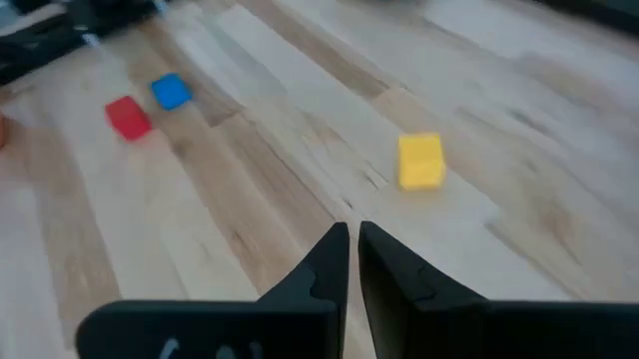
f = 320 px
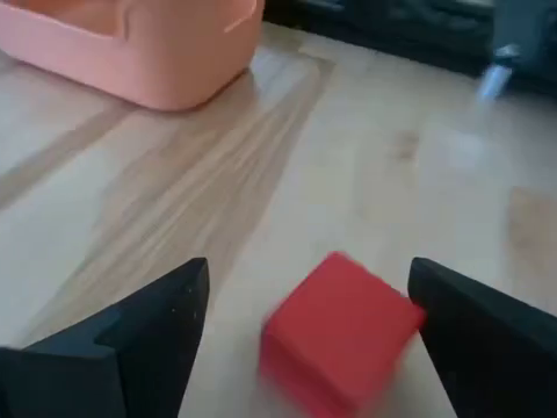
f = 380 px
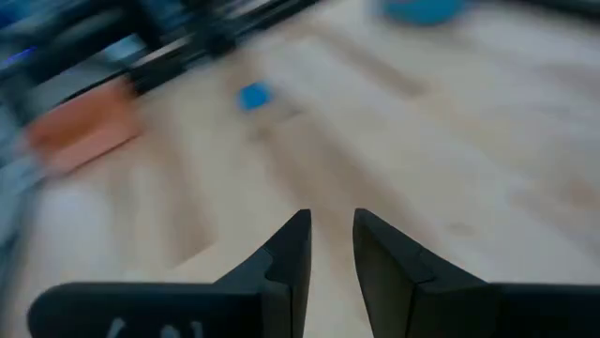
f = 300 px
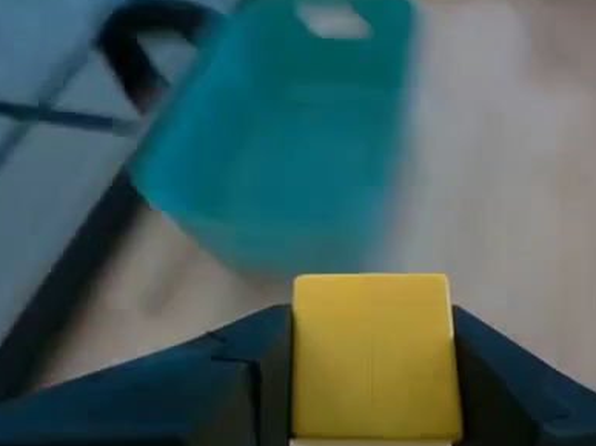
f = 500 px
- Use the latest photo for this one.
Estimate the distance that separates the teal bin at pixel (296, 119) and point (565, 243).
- 15.6cm
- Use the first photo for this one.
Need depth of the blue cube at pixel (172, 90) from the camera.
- 34.2cm
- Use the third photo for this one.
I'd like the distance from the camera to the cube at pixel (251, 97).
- 46.4cm
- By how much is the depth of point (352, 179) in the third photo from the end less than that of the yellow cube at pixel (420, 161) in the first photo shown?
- 8.5cm
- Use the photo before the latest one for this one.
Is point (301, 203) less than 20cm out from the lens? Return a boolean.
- false
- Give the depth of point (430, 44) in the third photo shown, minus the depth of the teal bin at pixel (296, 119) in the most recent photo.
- 13.3cm
